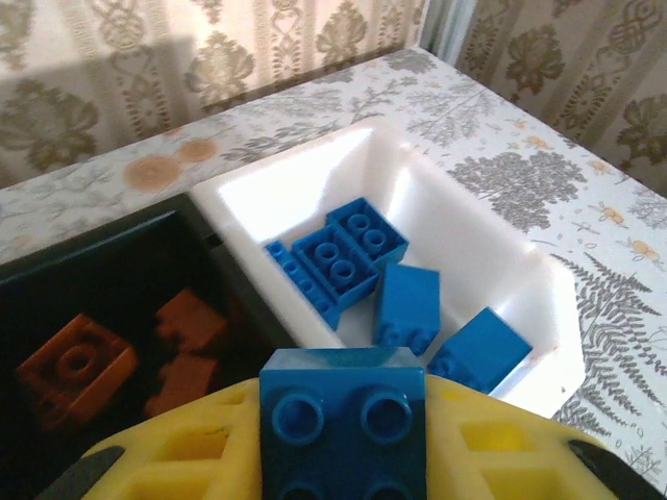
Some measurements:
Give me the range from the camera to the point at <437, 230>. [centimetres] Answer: 23.4
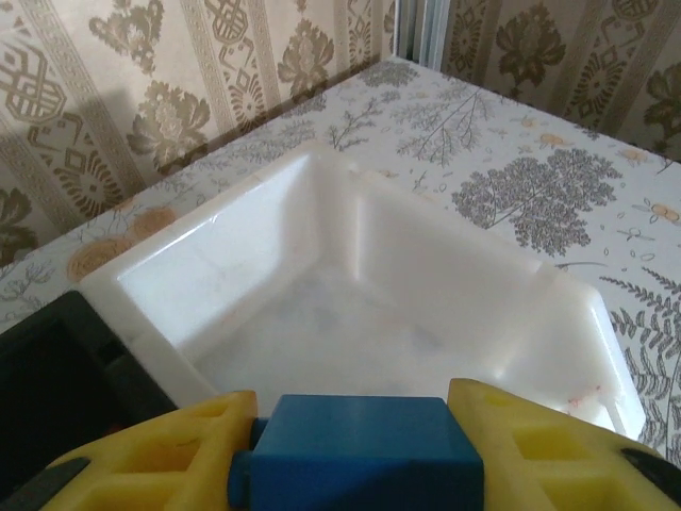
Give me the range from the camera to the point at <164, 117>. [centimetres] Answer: 30.6
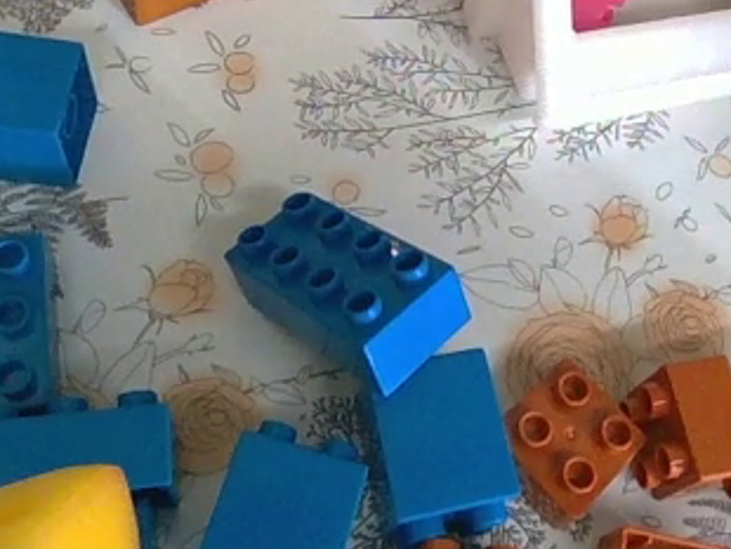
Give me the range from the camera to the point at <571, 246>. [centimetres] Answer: 29.3
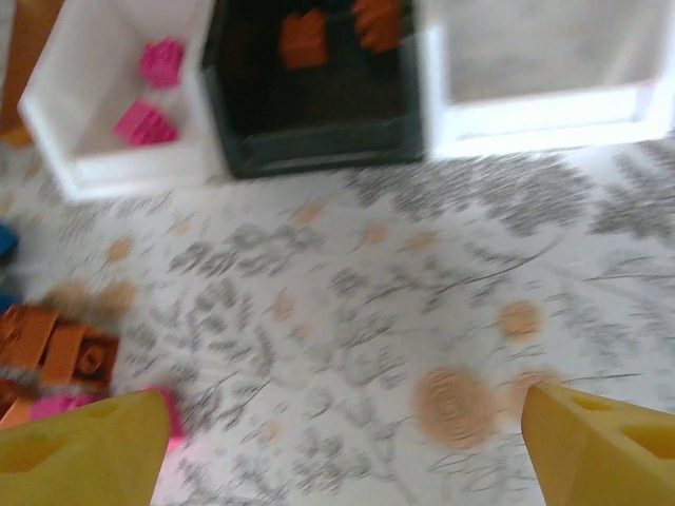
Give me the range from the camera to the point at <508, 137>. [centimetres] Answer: 21.8
